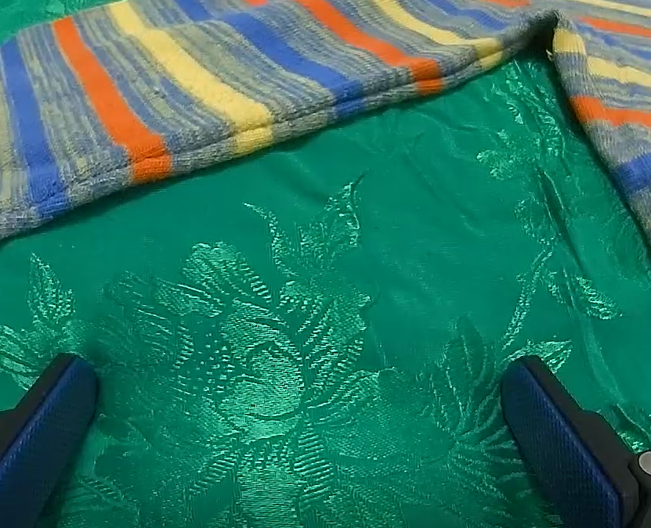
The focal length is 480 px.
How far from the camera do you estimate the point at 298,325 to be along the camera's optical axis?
4.01 inches

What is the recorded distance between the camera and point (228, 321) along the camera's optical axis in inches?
4.00

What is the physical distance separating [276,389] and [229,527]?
0.029m

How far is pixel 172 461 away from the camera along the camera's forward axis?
0.084 metres

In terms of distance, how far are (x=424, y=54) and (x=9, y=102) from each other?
146mm

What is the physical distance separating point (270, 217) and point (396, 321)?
1.57 inches

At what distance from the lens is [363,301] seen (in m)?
0.106

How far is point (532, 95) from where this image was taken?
149mm

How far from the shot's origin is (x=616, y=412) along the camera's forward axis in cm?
9.0

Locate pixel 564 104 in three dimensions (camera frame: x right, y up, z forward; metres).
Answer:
(0.085, 0.054, 0.148)

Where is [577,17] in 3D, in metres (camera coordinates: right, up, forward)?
(0.121, 0.112, 0.183)

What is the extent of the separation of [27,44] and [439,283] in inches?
7.29

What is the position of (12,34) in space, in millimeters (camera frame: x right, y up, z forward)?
(-147, 105, 172)

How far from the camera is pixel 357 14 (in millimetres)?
163

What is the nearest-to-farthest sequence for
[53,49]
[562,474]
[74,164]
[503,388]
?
[562,474] < [503,388] < [74,164] < [53,49]

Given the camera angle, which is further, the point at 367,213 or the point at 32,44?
the point at 32,44

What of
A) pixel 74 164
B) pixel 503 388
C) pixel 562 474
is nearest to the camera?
pixel 562 474

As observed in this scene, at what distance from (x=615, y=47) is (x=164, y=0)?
0.656ft

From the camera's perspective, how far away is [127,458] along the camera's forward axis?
8.3 cm

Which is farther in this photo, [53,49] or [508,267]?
[53,49]

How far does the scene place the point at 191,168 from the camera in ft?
0.407

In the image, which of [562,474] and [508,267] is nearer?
[562,474]

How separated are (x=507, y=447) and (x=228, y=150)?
100mm
